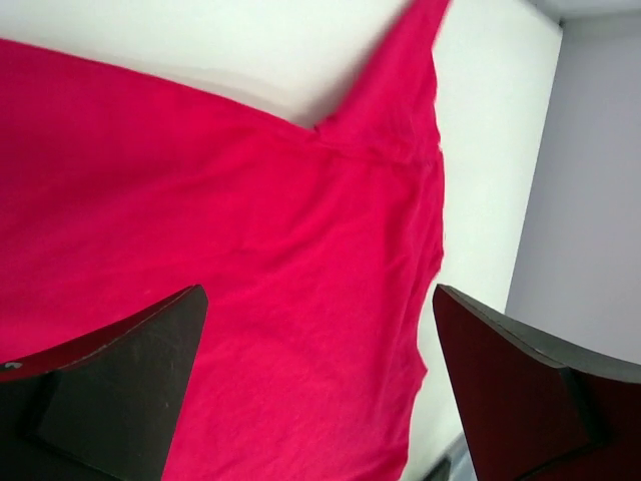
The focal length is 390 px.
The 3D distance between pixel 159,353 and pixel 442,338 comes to 3.8 inches.
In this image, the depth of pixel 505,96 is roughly 20.1 inches.
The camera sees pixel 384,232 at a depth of 14.9 inches.
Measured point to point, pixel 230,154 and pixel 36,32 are 4.2 inches apart.
